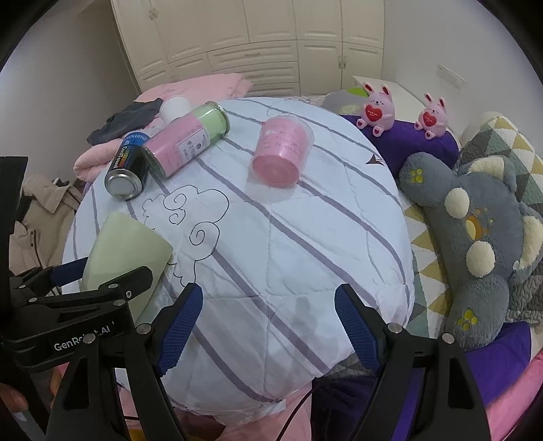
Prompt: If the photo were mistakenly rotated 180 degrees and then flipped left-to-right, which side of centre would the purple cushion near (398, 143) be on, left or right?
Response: right

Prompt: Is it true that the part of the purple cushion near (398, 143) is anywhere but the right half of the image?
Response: no

